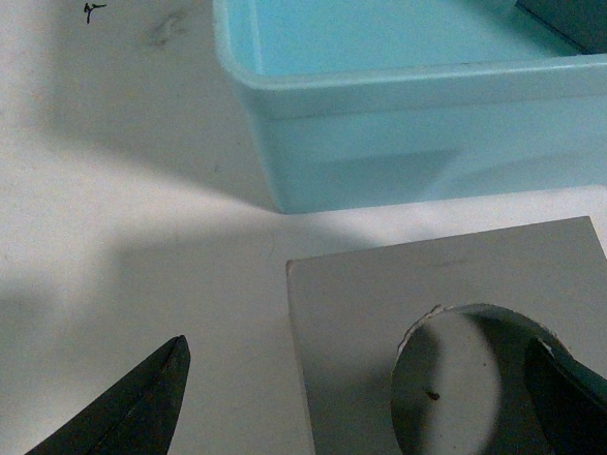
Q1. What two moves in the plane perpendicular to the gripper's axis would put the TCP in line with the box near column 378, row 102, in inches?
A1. Right: 0.4 inches and up: 1.9 inches

